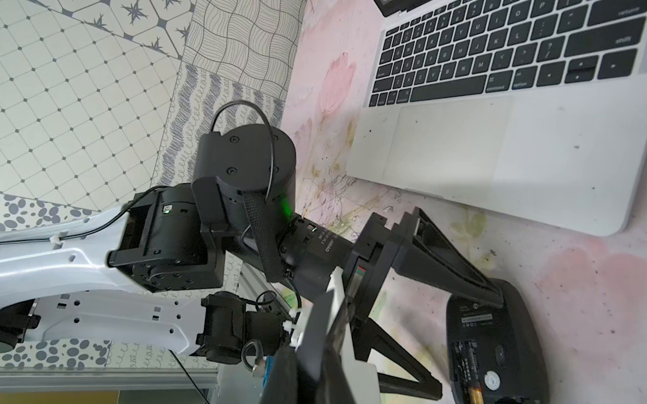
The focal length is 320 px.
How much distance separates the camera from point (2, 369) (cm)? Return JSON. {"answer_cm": 61.3}
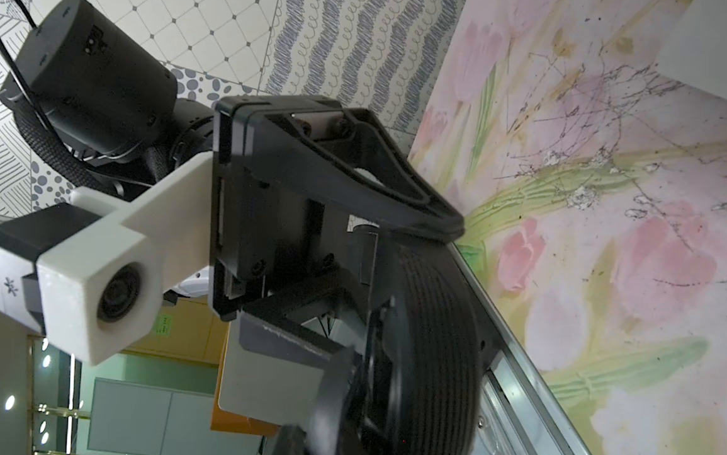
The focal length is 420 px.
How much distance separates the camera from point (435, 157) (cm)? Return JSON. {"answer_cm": 61.6}
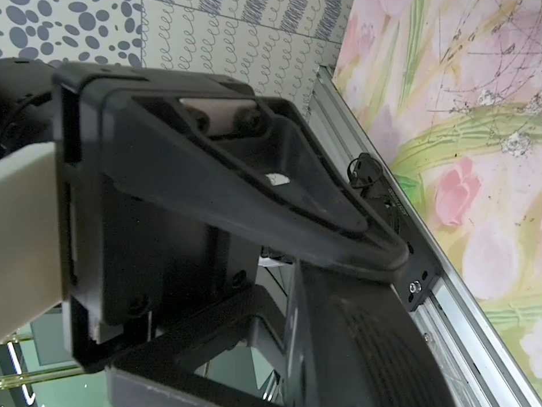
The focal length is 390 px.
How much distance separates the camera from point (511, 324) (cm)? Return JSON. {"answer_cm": 28.0}
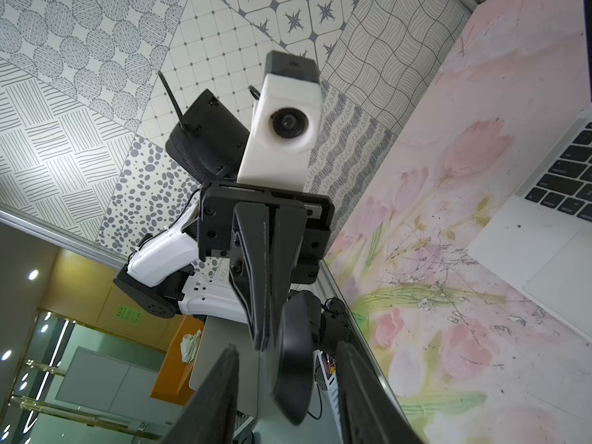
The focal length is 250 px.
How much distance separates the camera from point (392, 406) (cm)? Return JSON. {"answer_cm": 6.8}
